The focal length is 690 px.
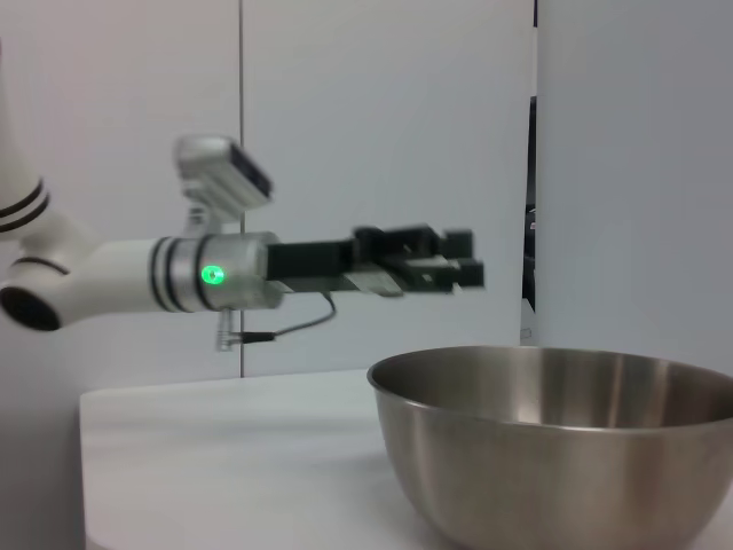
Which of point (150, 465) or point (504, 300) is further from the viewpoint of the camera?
point (504, 300)

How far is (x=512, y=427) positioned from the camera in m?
0.366

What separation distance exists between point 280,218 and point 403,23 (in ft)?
0.967

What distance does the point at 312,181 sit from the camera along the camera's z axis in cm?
86.2

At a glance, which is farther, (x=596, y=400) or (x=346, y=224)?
(x=346, y=224)

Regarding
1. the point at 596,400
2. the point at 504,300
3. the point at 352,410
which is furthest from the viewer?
the point at 504,300

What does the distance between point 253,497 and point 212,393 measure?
0.943 feet

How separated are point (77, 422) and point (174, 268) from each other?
1.146 ft

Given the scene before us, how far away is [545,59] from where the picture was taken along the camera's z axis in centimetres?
96.6

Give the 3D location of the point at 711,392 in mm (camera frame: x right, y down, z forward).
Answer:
(229, 79, 475)

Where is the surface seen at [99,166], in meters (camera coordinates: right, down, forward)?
(-0.301, -0.120, 0.765)

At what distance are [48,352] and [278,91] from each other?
1.297 ft

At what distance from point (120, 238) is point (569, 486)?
23.27 inches

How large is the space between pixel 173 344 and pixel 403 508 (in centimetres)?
41.4

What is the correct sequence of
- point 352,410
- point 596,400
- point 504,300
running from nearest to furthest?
point 596,400 < point 352,410 < point 504,300

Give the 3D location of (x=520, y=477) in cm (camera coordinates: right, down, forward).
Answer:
(7.7, 10.6, 36.9)

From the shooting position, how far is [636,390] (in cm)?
52.5

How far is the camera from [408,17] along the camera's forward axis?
887 millimetres

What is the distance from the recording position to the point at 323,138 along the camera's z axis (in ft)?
2.828

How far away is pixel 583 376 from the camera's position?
0.552 m

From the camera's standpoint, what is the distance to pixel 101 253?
561 millimetres

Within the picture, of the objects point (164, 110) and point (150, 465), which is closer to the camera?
point (150, 465)

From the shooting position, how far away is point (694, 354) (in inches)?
30.60
